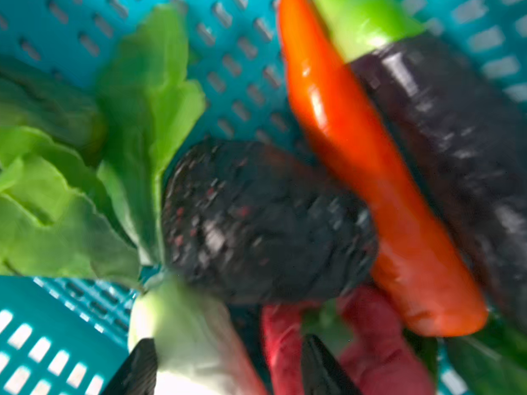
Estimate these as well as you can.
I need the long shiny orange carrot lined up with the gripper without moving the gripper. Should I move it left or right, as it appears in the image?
left
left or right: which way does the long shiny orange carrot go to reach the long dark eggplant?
right
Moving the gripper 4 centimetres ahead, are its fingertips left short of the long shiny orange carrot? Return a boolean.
False
